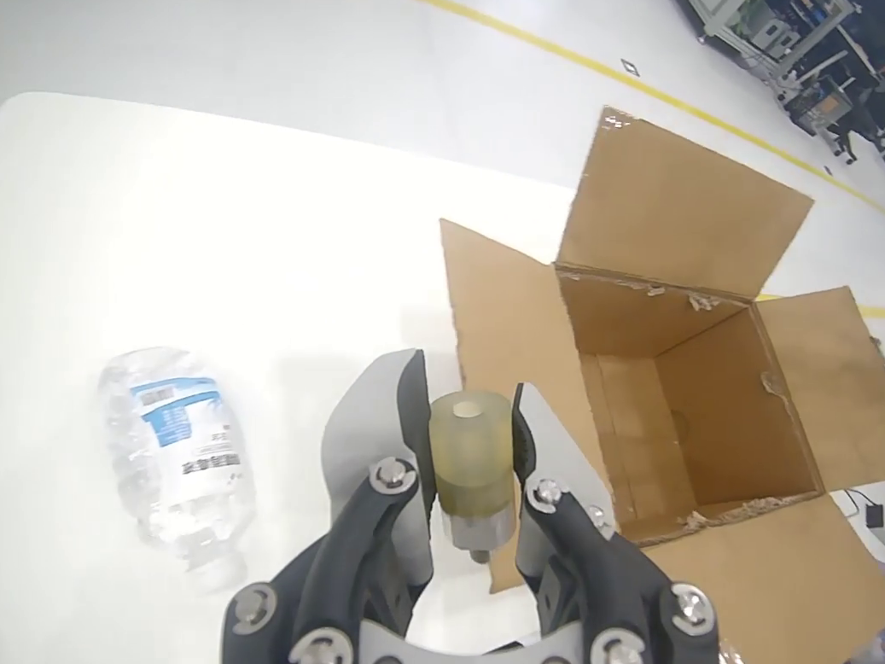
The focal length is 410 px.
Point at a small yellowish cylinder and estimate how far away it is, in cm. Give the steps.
Position in the image: (471, 450)
Endpoints: (435, 477), (513, 474)
Size in the image = sqrt((513 - 435)**2 + (477 - 474)**2) = 78 px
Actual size ~ 2.2 cm
Distance from the camera = focal length * actual size / size in the image = 410 * 2.2 / 78 = 11.6 cm
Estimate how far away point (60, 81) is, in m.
0.939
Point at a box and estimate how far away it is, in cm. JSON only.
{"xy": [678, 202], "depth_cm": 35.2}
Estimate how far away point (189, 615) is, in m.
0.287
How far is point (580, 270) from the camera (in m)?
0.359
